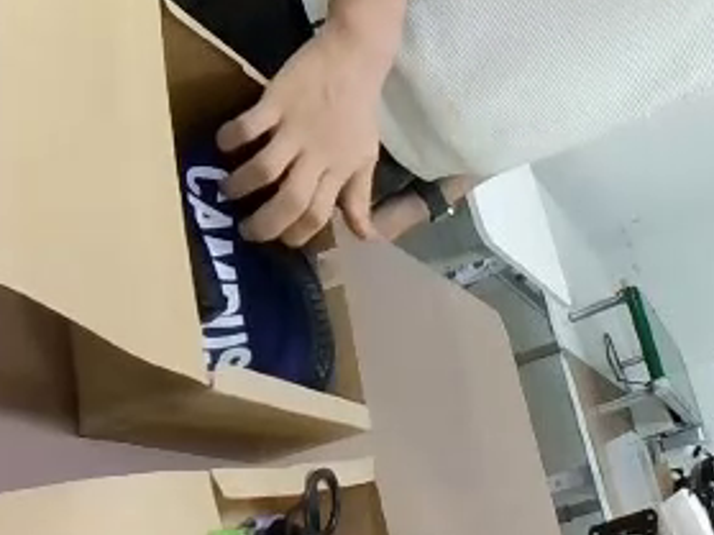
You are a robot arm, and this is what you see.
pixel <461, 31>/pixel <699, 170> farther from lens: pixel <699, 170>
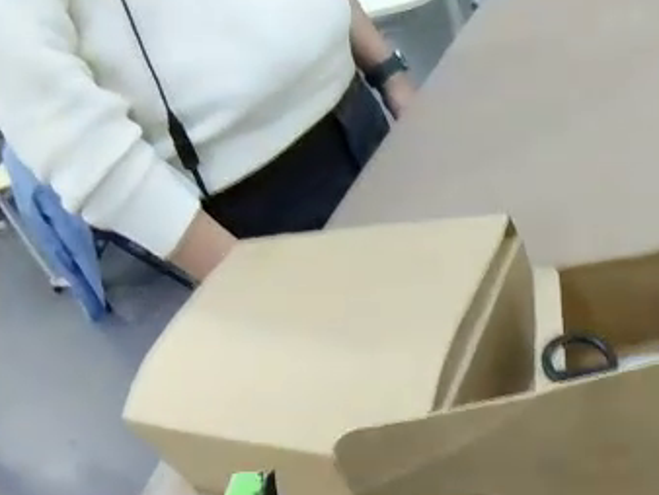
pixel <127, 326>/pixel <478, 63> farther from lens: pixel <127, 326>
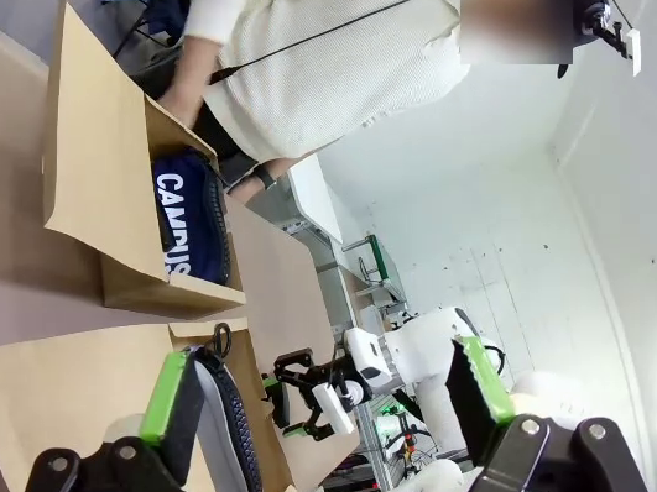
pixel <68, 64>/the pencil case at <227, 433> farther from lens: pencil case at <227, 433>
